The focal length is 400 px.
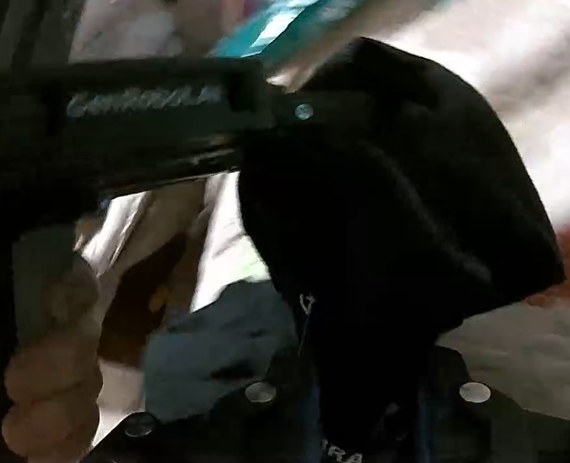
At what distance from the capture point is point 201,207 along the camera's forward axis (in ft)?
2.09

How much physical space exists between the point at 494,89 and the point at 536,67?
1.28 inches

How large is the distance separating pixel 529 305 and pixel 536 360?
1.20 inches

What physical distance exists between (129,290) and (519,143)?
126.7cm

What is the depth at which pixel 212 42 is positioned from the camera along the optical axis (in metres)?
0.78

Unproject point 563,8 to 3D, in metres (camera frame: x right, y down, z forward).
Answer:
(0.212, -0.178, 0.225)

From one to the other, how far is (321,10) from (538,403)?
0.45 metres

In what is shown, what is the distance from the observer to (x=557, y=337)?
0.15 metres

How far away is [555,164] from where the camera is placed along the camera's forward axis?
19.2 centimetres

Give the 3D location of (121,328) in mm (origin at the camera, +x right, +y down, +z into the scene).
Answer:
(-538, 313, 1208)

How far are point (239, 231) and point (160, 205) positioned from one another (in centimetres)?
24.2

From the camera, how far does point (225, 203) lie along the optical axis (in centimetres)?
52.1

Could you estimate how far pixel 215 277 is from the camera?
0.43 meters

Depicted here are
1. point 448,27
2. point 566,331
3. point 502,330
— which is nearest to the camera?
point 566,331

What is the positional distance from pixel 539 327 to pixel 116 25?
0.91 metres

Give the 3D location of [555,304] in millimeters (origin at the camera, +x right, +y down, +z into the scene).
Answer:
(129, 38, 161)

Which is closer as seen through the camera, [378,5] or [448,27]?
[448,27]

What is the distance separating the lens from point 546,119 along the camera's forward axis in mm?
206

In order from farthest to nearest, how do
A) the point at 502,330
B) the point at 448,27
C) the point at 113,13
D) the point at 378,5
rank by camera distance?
1. the point at 113,13
2. the point at 378,5
3. the point at 448,27
4. the point at 502,330

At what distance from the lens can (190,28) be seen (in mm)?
780

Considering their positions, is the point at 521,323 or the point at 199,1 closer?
the point at 521,323

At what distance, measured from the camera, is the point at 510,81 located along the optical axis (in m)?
0.21

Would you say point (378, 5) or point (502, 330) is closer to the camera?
point (502, 330)
